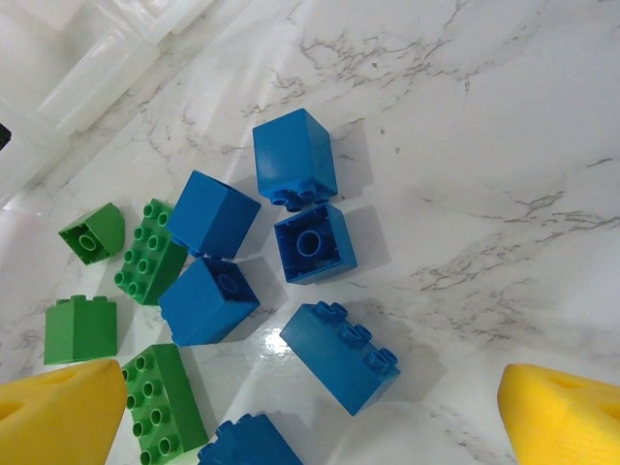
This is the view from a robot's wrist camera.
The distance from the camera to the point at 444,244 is 0.178 meters.
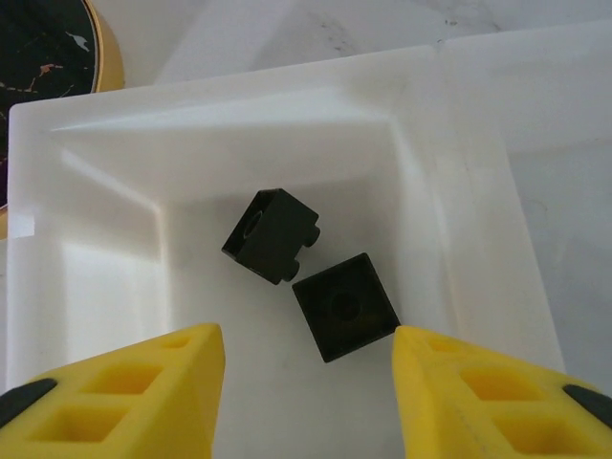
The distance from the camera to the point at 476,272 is 0.092 meters.
